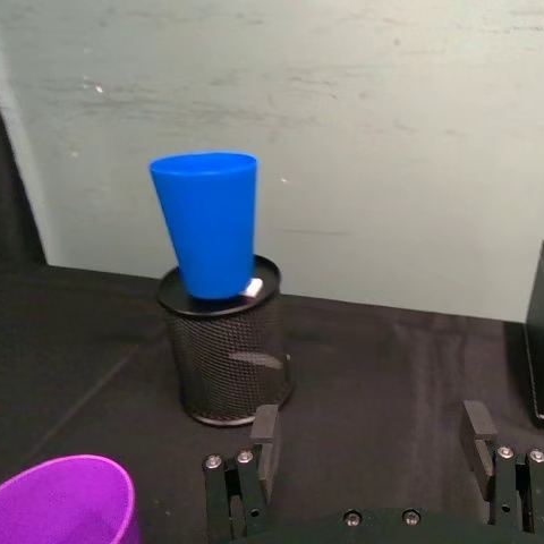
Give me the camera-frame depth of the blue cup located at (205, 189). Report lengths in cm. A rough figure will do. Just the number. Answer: 24
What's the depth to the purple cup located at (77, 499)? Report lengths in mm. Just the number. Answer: 199
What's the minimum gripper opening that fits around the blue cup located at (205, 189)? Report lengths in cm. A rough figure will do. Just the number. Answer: 5
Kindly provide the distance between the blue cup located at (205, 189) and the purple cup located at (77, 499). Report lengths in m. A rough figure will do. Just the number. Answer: 0.16
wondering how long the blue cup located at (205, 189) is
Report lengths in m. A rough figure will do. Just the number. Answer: 0.09
